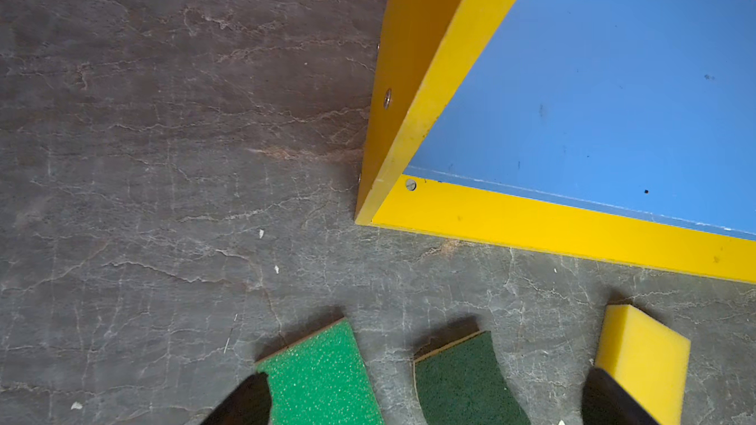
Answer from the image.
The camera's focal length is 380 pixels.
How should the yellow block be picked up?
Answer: Grip it gently by two opposite sides, as it looks like soft foam that could squash.
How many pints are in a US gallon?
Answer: 8 pints
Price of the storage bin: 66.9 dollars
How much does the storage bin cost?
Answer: 66.9 dollars
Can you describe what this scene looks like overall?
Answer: A blue and yellow box-like object sits on a dark grey, marbled surface with light veins. Near the bottom edge are a bright green piece, a dark green piece with curved sides and a yellow block. Dark, blurry tips show at the lower left and lower right.
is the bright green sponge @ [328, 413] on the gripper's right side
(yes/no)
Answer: no
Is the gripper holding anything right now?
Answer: Nothing that can be seen
